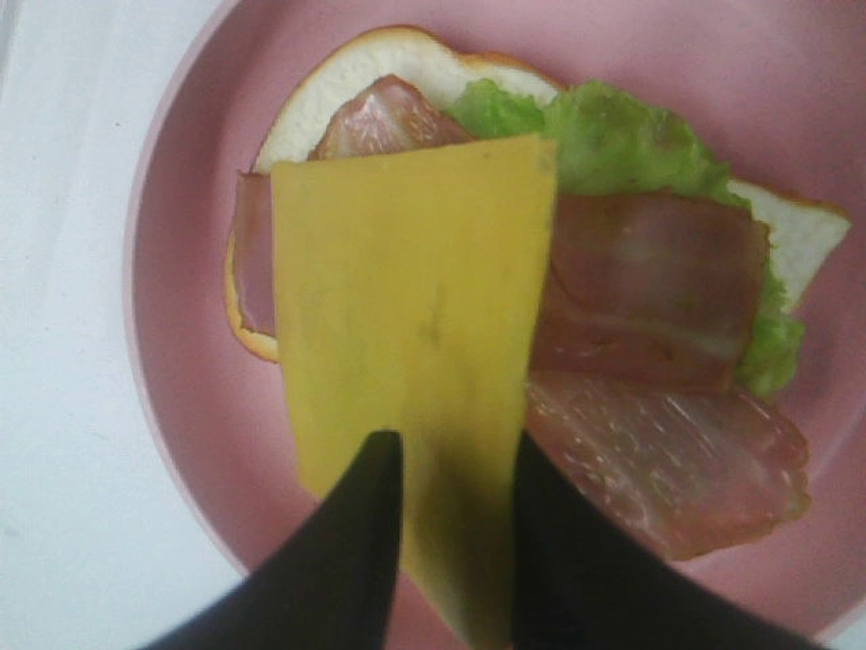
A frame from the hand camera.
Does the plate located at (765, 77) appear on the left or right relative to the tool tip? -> right
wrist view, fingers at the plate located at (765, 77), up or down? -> up
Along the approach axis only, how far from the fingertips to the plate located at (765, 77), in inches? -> 2.7
